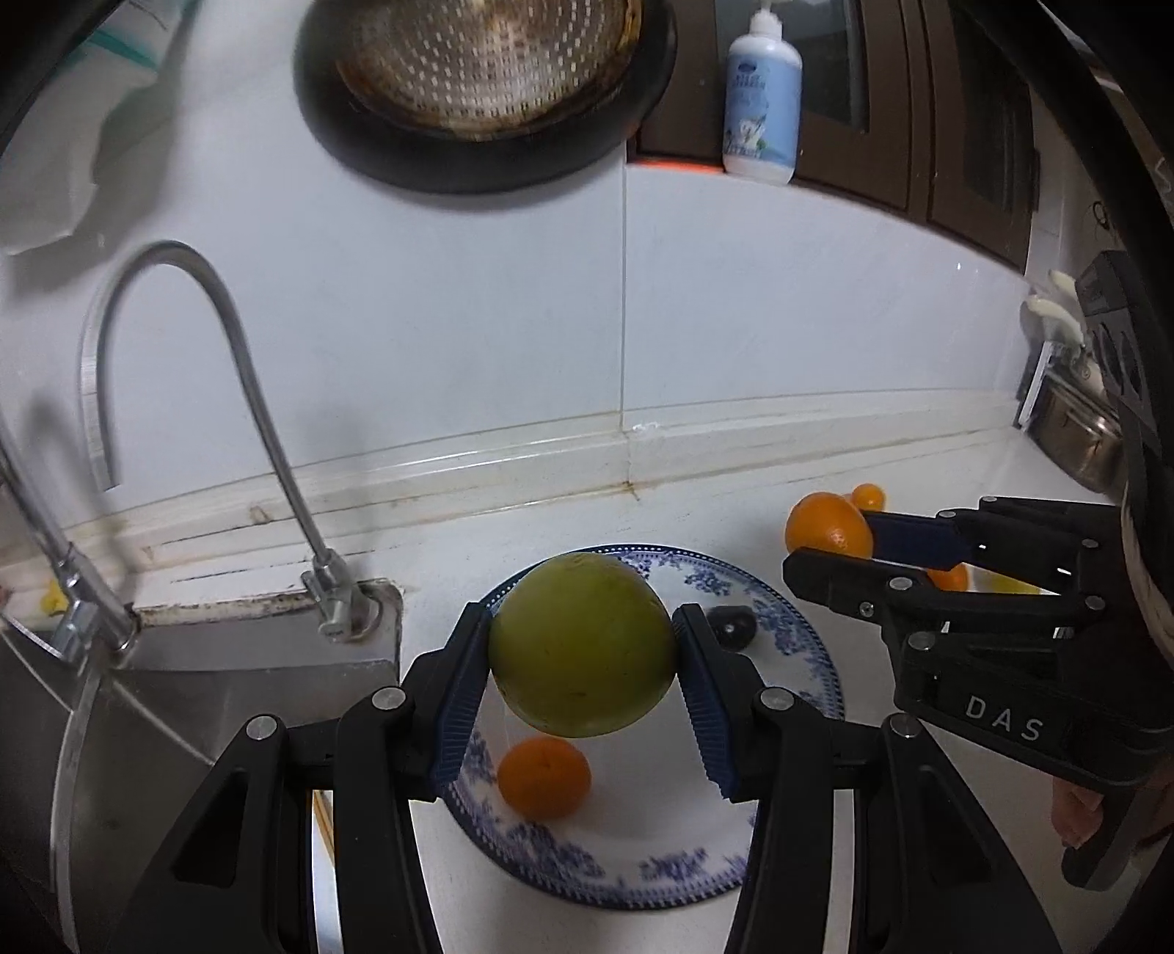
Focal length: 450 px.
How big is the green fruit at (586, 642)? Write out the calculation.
Real span ≈ 4.4 cm
Edges: (490, 667), (670, 622)
Span in pixels = √((670 − 490)² + (667 − 622)²) = 186 px
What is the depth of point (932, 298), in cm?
33.2
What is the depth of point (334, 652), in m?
0.26
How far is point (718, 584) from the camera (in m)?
0.27
